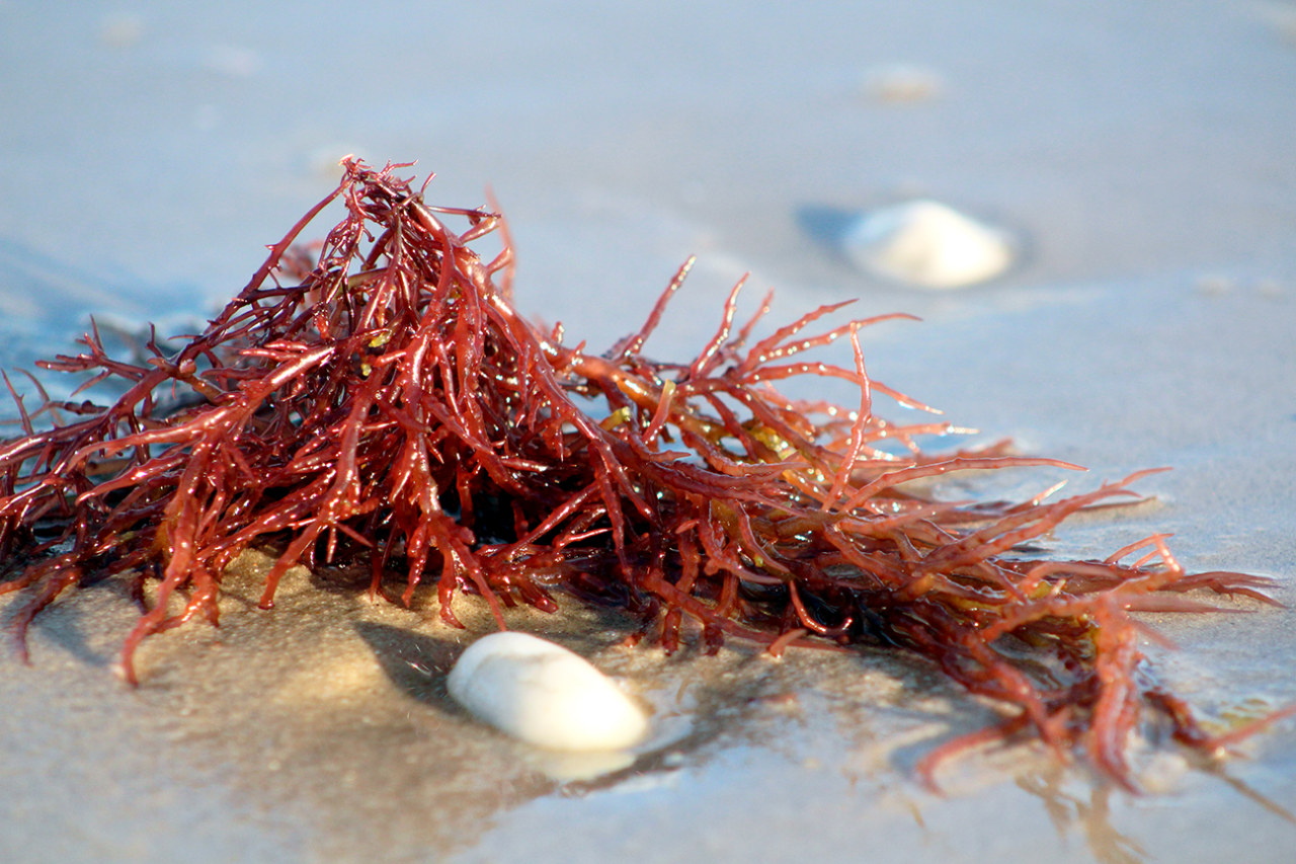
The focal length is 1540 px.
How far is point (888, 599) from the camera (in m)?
0.24
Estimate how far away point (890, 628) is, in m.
0.24
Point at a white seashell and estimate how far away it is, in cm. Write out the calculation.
Position in the image: (545, 694)
Endpoints: (457, 663), (646, 730)
Size in the image = √((646 − 457)² + (730 − 663)²) = 201 px
Physical size ≈ 2.8 cm
Depth = focal length × physical size / size in the image = 1540 × 2.8 / 201 = 21.5 cm
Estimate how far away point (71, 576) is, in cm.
25.3
